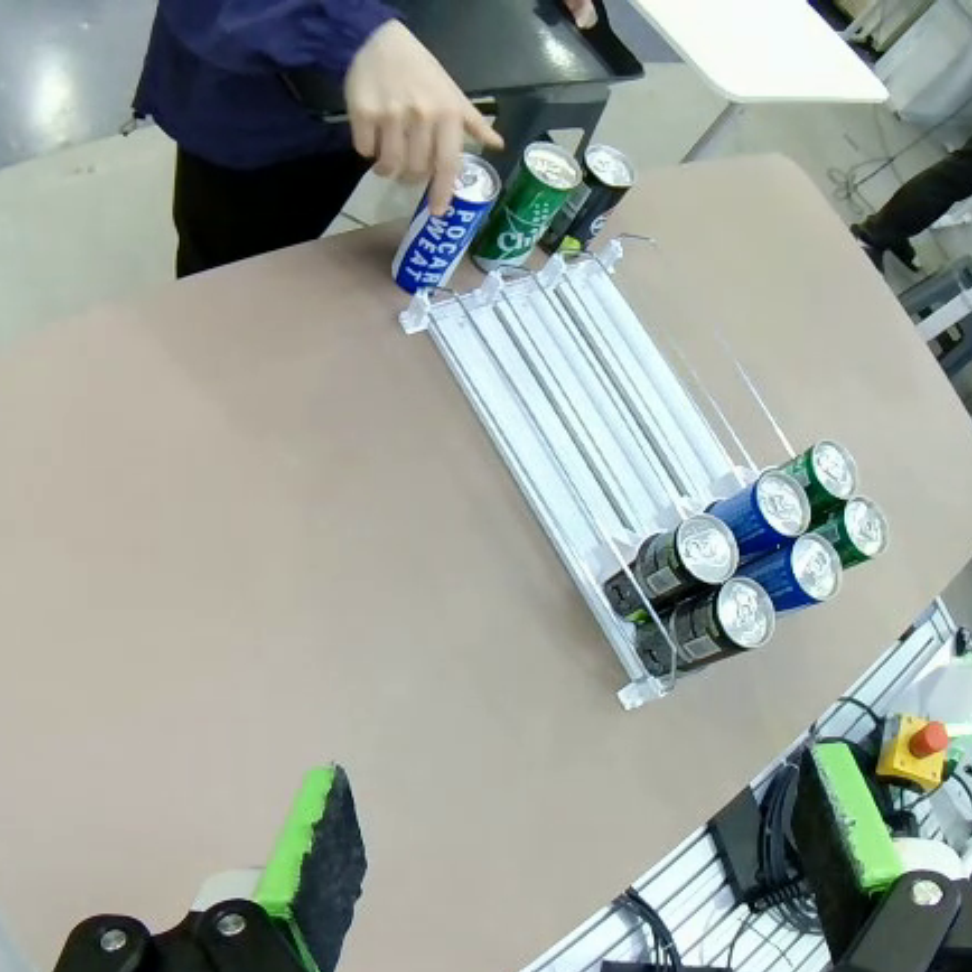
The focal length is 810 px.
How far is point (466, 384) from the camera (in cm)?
66.7
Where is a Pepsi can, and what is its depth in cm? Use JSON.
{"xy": [769, 513], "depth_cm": 57.5}
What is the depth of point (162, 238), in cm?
155.5
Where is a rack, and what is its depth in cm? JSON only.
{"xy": [603, 435], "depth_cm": 70.7}
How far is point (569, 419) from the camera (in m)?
0.70
